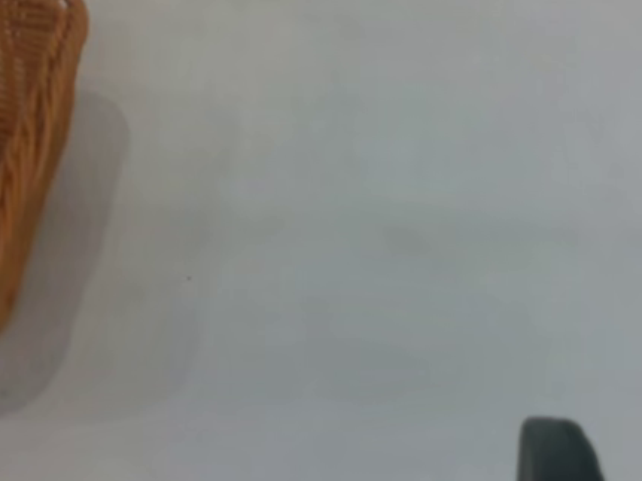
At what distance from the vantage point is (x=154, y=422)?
0.432 meters

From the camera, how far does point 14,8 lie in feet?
1.540

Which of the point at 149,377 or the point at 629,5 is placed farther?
the point at 629,5

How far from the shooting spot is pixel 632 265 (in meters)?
0.488

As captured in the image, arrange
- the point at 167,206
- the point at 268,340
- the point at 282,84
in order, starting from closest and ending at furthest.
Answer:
1. the point at 268,340
2. the point at 167,206
3. the point at 282,84

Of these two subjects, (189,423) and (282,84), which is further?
(282,84)

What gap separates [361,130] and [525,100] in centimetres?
10.3

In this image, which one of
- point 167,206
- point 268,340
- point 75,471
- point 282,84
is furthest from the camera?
point 282,84

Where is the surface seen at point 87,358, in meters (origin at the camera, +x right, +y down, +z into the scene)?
(-0.114, 0.058, 0.448)

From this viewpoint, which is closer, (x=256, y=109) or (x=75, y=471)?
(x=75, y=471)

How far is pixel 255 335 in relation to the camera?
1.501ft

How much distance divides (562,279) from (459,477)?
4.96 inches

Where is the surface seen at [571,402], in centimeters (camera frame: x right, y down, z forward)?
(12.4, 8.0, 44.4)

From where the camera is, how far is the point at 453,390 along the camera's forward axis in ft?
1.460

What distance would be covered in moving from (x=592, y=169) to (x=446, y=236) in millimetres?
101

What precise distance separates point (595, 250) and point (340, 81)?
7.14 inches

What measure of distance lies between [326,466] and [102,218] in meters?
0.182

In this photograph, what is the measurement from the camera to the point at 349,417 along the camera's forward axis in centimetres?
43.6

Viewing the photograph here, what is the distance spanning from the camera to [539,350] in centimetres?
45.9

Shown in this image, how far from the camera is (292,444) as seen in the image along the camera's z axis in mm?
428

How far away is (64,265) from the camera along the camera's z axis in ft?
1.559

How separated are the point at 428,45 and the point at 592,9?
11.5 cm

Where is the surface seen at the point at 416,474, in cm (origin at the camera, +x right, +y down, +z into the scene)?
(4.5, 11.0, 42.2)
